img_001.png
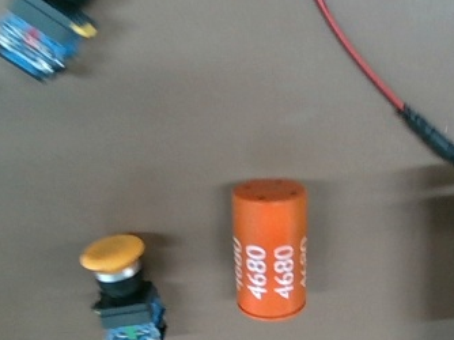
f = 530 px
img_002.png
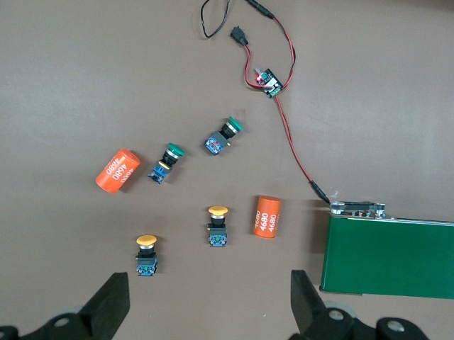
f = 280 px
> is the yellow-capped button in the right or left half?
left
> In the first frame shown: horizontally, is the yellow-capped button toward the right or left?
left
